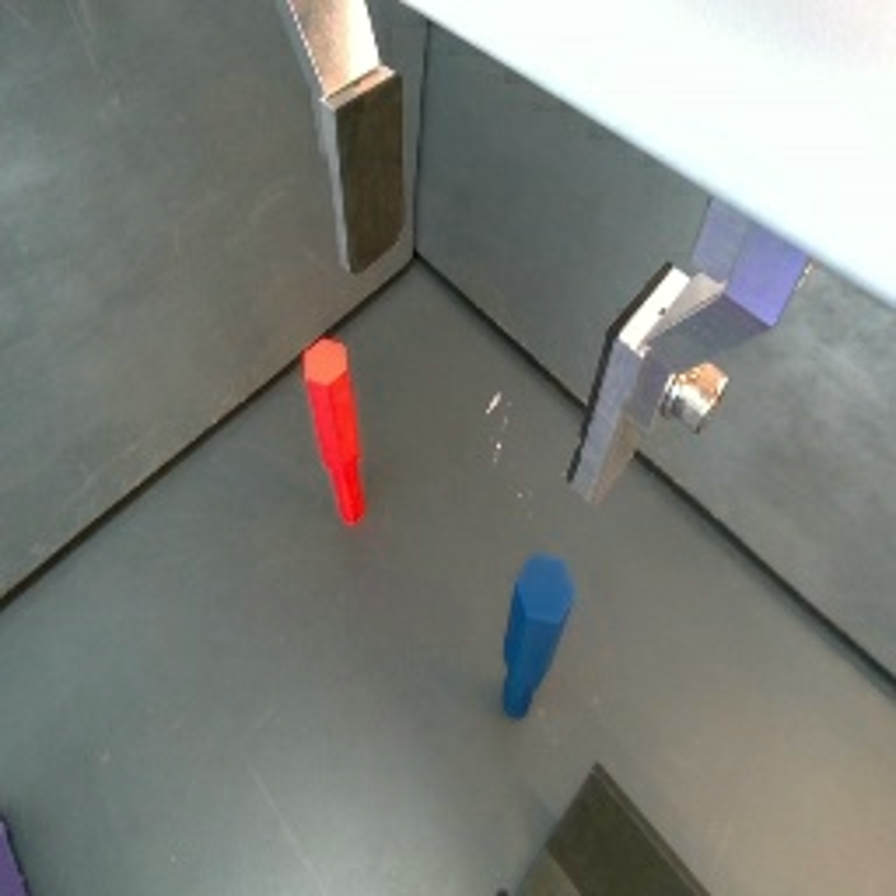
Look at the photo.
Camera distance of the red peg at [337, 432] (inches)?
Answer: The red peg at [337, 432] sits about 10.8 inches away.
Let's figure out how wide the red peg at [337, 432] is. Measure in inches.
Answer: It's about 0.9 inches across.
